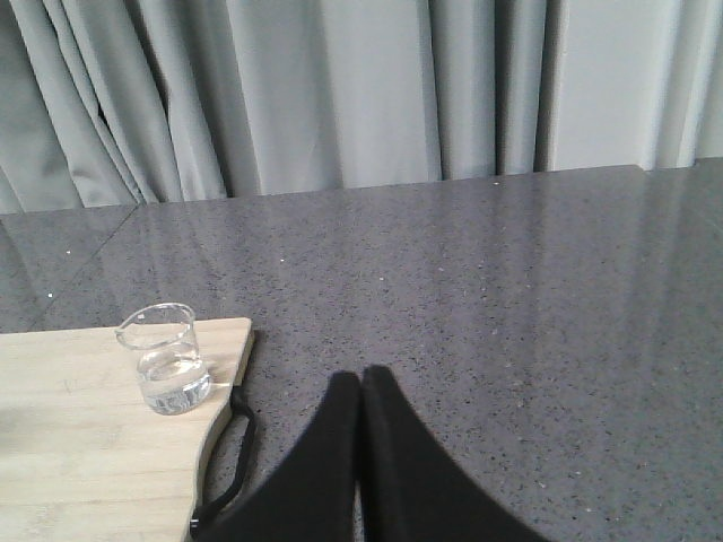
Prompt: Tell me how far into the scene the spot at [339, 468] sits, measured from the camera. Answer in centimeters.
Response: roughly 7.8 centimetres

Prompt: Please tell me the depth of the spot at [585, 220] as seen from the camera. Answer in centimeters.
Response: roughly 61.1 centimetres

Prompt: Quick one: the spot at [649, 176] nearer the lens than the spot at [55, 507]? Yes or no?
Response: no

Prompt: Distance from the spot at [336, 330] to the spot at [231, 378] in centimeters?
Response: roughly 10.5 centimetres

Prompt: From the camera, how far is the spot at [338, 54] in centimeters?
Response: roughly 68.4 centimetres

Prompt: So how far away from us is the spot at [231, 378] in this picture in centimeters?
Response: roughly 40.3 centimetres

Prompt: 35 centimetres — is the spot at [336, 330] closer than that to the camera? Yes or no?
Response: no

Prompt: how far is the spot at [585, 220] from the spot at [339, 468] in real life
Answer in centimeters.
Response: roughly 59.1 centimetres

